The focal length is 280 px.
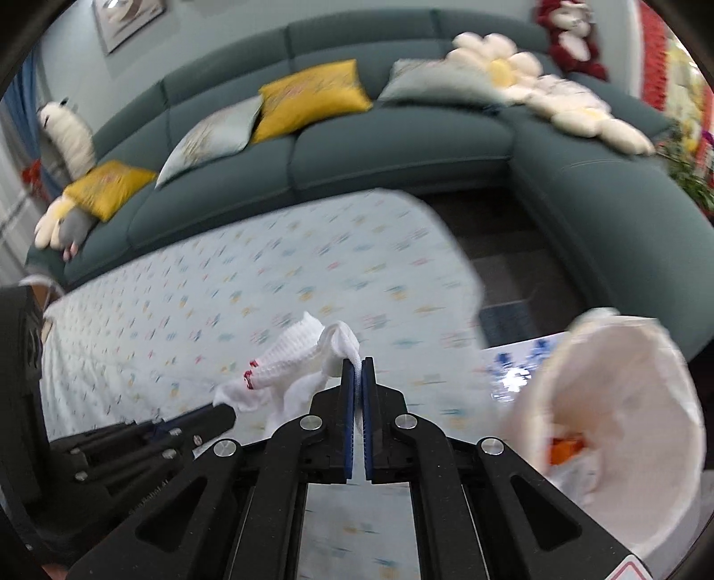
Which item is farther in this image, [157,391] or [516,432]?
[157,391]

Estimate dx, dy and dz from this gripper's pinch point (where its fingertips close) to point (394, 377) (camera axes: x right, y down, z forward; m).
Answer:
(0.030, 0.029, 0.099)

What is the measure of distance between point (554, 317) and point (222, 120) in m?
1.332

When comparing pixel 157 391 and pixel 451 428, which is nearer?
pixel 451 428

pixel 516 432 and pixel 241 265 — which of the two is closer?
pixel 516 432

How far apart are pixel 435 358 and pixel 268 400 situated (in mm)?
145

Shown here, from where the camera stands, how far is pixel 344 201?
406 mm

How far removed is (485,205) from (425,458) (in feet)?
3.827

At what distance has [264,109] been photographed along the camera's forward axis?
2.857 feet

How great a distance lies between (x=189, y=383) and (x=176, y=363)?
0.040 m

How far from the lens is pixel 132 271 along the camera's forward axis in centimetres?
43.0

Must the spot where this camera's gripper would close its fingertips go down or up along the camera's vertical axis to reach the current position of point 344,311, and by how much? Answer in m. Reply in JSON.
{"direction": "up", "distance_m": 0.026}

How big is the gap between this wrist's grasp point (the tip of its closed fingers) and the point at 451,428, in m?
0.114

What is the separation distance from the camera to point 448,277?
282 millimetres

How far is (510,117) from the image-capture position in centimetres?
70.2

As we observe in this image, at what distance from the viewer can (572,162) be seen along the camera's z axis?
48.1 cm

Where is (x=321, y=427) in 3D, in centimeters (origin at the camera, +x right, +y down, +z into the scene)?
(-1.1, 3.8, 7.6)

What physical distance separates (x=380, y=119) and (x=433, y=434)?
2.913 feet

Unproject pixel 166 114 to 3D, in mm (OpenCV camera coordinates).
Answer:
(-1013, -979, 944)

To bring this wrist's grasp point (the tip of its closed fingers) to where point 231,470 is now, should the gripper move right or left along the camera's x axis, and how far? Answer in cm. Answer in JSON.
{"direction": "left", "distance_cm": 3.4}

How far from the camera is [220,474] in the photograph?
54mm

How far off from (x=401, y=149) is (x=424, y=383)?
0.691 meters

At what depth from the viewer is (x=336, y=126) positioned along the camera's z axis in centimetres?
74.6

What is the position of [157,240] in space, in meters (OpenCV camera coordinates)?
(-0.726, -0.215, 0.790)

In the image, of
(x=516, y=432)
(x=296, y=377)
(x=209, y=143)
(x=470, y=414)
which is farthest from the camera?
(x=209, y=143)

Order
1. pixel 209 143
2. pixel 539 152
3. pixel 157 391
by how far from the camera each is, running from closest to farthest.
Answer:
pixel 157 391 → pixel 539 152 → pixel 209 143

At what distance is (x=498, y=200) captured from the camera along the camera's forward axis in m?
1.019
